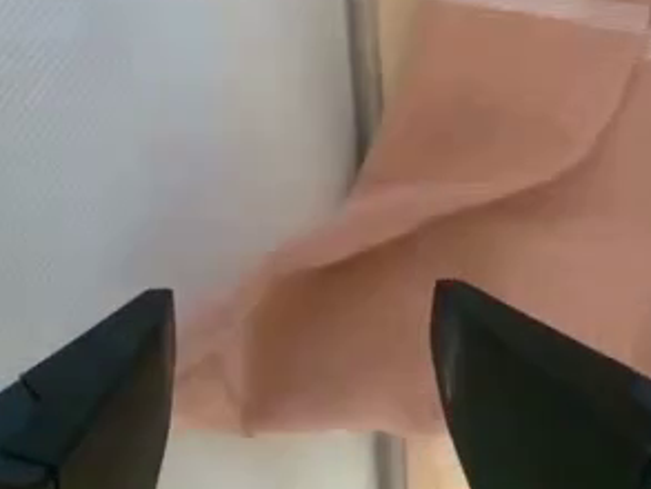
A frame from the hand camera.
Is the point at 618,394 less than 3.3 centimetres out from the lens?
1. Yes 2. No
2.
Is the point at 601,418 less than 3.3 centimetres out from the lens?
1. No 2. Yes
1.
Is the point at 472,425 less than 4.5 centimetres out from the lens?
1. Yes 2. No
2.
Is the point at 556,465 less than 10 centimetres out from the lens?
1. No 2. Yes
2.
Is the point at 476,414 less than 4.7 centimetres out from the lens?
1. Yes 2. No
2.
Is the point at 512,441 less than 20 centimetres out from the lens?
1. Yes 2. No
1.
